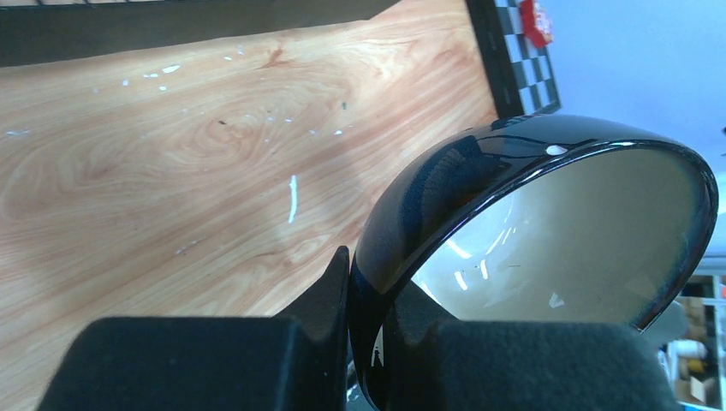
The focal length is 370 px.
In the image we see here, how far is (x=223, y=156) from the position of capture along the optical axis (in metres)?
0.23

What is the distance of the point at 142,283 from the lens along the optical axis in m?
0.19

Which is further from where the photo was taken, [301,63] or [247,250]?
[301,63]

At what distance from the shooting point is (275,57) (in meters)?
0.26

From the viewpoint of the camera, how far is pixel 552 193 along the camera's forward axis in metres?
0.14

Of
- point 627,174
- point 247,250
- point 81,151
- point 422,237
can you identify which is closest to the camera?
point 422,237

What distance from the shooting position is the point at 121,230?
0.18 metres

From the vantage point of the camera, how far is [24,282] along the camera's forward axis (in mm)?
157

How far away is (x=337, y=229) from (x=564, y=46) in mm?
559

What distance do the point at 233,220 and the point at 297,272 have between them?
2.26 inches

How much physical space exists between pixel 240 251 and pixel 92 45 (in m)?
0.13

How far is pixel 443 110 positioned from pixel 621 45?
37.4 cm

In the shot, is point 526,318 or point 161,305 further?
point 161,305

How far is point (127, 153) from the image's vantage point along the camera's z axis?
0.622 ft

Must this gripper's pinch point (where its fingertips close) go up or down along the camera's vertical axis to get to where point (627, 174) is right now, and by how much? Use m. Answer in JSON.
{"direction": "up", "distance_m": 0.030}

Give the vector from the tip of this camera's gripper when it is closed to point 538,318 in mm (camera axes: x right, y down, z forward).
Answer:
(72, 27, 6)

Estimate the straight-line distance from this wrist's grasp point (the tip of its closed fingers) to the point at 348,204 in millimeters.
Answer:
148

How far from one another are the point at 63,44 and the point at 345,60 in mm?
198

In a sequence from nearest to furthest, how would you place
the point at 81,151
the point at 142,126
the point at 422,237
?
the point at 422,237
the point at 81,151
the point at 142,126

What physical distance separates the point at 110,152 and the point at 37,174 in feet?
0.10

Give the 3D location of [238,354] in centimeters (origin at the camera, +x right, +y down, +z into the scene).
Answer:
(-1.2, 1.3, 3.3)

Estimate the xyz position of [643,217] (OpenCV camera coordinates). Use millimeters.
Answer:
(94, 3, 126)

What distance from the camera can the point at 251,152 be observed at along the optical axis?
240mm

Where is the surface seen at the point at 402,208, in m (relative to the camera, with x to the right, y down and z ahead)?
(0.009, 0.000, 0.096)

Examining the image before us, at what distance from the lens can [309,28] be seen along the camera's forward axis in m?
0.29

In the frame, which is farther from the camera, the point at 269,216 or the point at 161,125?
the point at 269,216

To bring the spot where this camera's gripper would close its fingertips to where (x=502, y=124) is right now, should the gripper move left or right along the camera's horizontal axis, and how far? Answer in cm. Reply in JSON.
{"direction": "right", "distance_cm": 3.8}
